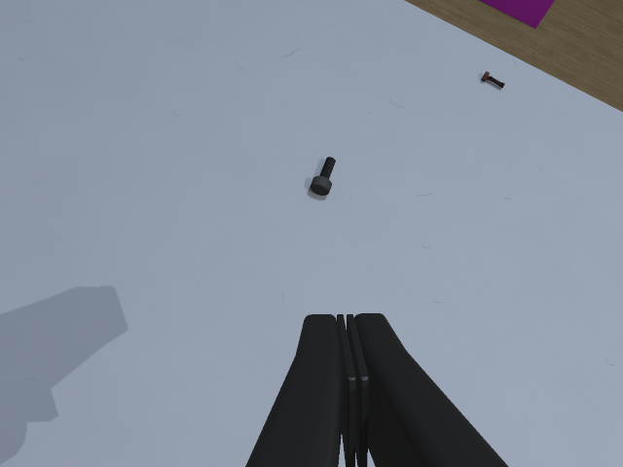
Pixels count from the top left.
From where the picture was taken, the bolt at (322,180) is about 380 mm away.
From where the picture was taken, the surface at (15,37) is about 417 mm away.
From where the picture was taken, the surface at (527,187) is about 422 mm away.
